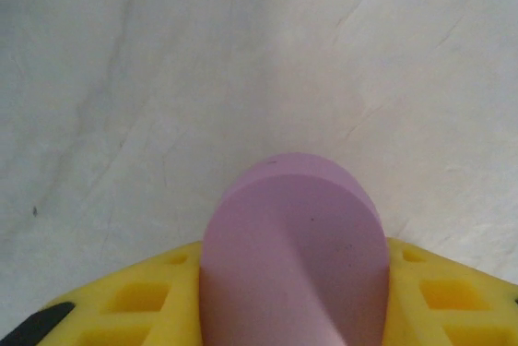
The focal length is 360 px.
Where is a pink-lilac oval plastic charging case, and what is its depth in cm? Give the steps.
Location: (296, 256)
Endpoints: (203, 249), (387, 249)
Size in the image = 387 − 203 = 184 px
Real size ≈ 3.7 cm
Depth = focal length × real size ÷ size in the image = 360 × 3.7 ÷ 184 = 7.2 cm
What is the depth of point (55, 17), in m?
0.117
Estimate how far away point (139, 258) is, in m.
0.122
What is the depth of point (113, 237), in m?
0.122
